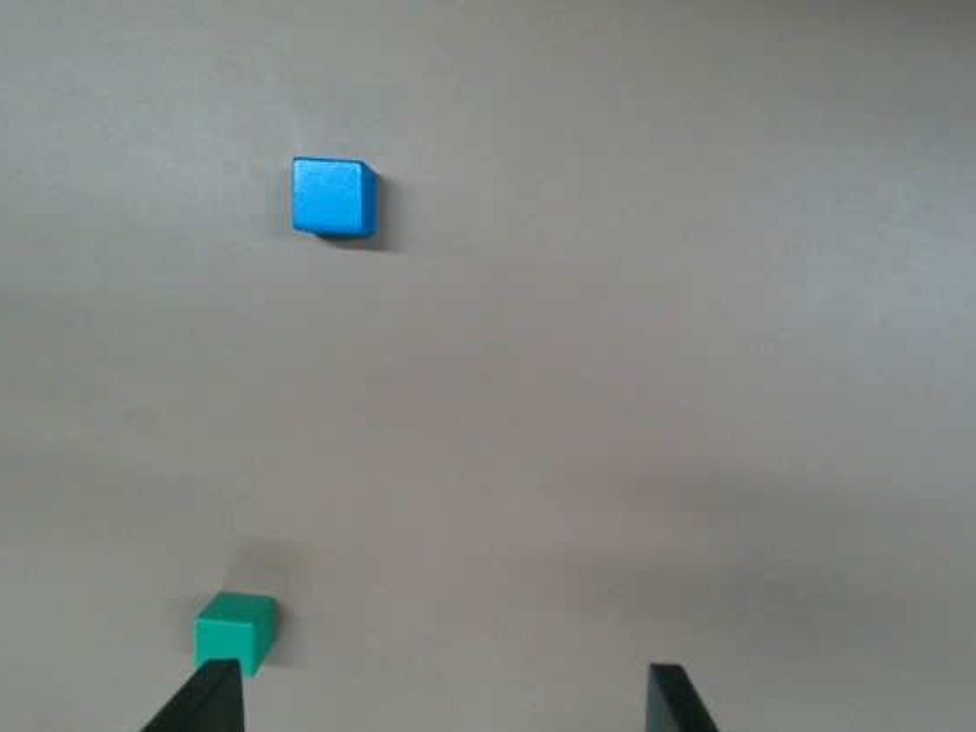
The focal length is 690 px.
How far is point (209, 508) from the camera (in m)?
0.58
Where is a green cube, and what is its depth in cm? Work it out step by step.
Location: (237, 631)
Edge pixels: (193, 628), (274, 638)
Apparent size = sqrt((274 - 193)**2 + (638 - 628)**2) = 82 px
True size ~ 6.9 cm
Depth = focal length * true size / apparent size = 690 * 6.9 / 82 = 58.1 cm
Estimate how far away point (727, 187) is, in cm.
52.4
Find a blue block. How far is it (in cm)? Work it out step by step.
Location: (333, 196)
Edge pixels: (292, 197), (378, 197)
Apparent size = 378 - 292 = 86 px
True size ~ 6.1 cm
Depth = focal length * true size / apparent size = 690 * 6.1 / 86 = 48.9 cm
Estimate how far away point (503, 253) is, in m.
0.54
